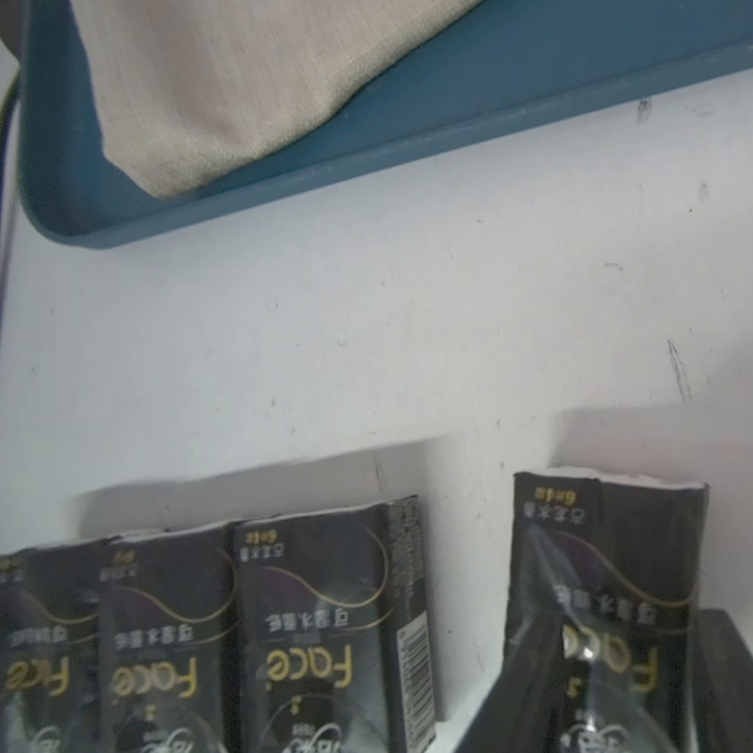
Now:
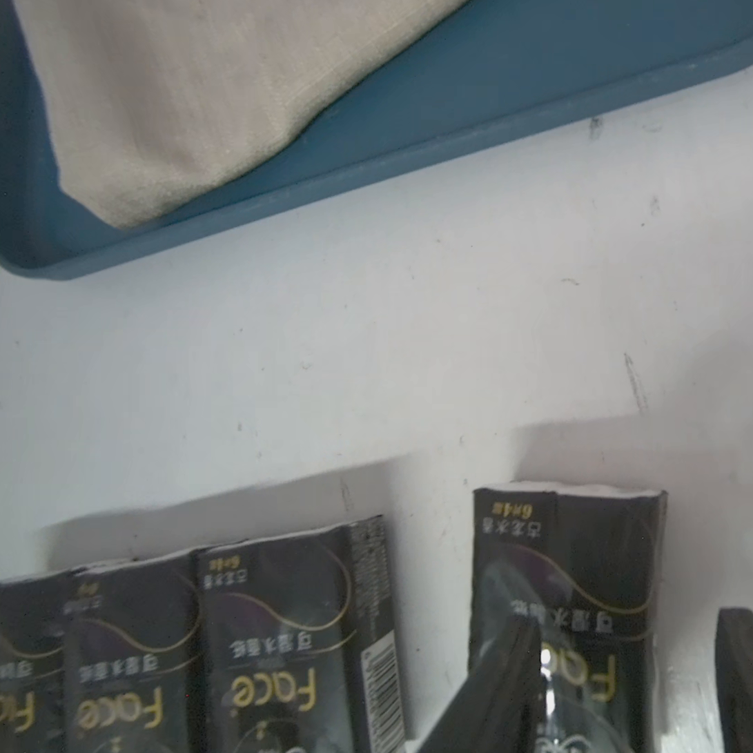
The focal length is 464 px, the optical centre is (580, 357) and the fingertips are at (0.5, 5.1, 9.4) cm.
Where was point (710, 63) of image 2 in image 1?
out of view
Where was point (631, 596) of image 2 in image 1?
[674, 589]
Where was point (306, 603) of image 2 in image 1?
[343, 580]
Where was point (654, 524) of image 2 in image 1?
[699, 517]
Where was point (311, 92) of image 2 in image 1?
[355, 65]
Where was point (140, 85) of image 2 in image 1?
[183, 54]
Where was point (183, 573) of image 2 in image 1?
[220, 545]
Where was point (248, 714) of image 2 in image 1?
[283, 688]
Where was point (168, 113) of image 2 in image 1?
[211, 83]
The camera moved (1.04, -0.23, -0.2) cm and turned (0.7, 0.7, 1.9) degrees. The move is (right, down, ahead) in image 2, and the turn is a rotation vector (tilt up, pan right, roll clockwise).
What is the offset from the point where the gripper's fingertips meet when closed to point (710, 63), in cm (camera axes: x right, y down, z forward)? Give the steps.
In image 1: out of view, so can't triangulate
Depth ≈ 12.5 cm
Right of the camera ≈ 3.5 cm
Down from the camera ≈ -7.4 cm
From the fingertips = (right, down, depth) - fingertips = (3.5, -7.4, 12.5) - (0.5, 5.1, 9.4) = (3.0, -12.5, 3.1) cm
If I closed now, would that point be between the fingertips? no
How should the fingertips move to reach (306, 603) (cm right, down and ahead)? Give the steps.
In image 1: (343, 580)
Lens distortion: small
With the camera's turn undone = (343, 580) rotated by (-0.7, -0.7, -1.9) degrees = (342, 596)
Parallax in x = 342 - 306 = 36 px
Pixels from centre = 342 - 580 = -238 px
Depth = (focal length × move right - pixels from centre × move ahead) / parallax = (464 × 1.04 - (-238) × (-0.2)) / 36 = (482.56 - 47.6) / 36 = 434.96 / 36 = 12.1 cm
Right of the camera ≈ -7.2 cm
Down from the camera ≈ 6.0 cm
From the fingertips = (right, down, depth) - fingertips = (-7.2, 6.0, 12.1) - (0.5, 5.1, 9.4) = (-7.7, 0.9, 2.7) cm
If I closed now, would that point be between the fingertips? no
